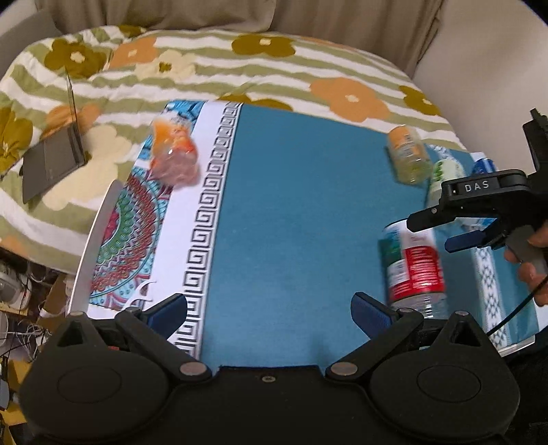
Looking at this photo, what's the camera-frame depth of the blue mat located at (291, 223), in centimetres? About 29.0 cm.
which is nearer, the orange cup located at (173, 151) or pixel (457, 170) The orange cup located at (173, 151).
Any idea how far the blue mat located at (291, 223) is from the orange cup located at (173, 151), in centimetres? About 15.3 cm.
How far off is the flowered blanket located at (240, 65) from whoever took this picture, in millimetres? About 750 mm.
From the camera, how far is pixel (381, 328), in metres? About 0.104 m.
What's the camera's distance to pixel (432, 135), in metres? About 0.686 m.
